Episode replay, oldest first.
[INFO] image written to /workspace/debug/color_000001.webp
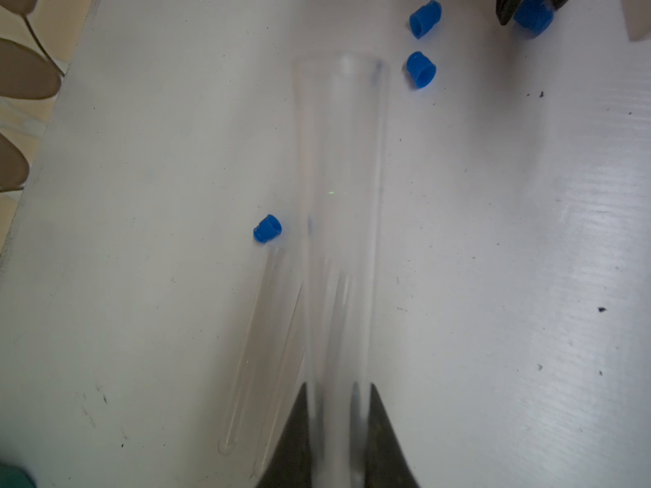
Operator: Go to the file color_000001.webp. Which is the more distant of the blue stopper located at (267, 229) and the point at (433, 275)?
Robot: It would be the blue stopper located at (267, 229).
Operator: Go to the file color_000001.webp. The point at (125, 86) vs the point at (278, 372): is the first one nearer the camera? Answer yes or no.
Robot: no
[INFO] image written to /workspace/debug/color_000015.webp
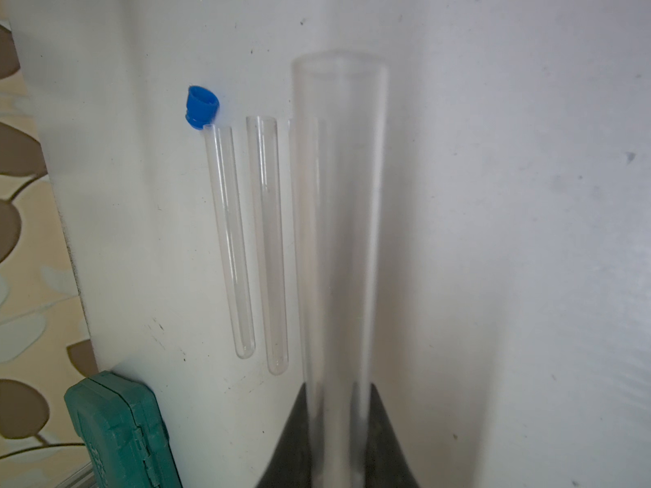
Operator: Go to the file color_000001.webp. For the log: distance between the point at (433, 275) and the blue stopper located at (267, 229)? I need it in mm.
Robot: Close to 128 mm.
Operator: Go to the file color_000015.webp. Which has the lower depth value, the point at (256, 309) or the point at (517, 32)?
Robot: The point at (517, 32), by the look of it.
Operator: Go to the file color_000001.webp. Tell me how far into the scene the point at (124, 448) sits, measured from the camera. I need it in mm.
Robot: Around 251 mm.
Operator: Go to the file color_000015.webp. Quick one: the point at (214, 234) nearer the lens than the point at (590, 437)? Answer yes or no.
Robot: no
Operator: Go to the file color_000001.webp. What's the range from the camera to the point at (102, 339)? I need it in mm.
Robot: It's roughly 284 mm from the lens.
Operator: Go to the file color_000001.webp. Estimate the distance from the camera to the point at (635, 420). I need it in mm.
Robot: 130 mm, roughly.
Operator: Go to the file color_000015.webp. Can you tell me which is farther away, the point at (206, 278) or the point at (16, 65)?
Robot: The point at (16, 65), I'd say.
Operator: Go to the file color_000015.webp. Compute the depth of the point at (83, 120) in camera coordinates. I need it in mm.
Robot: 299 mm, roughly.
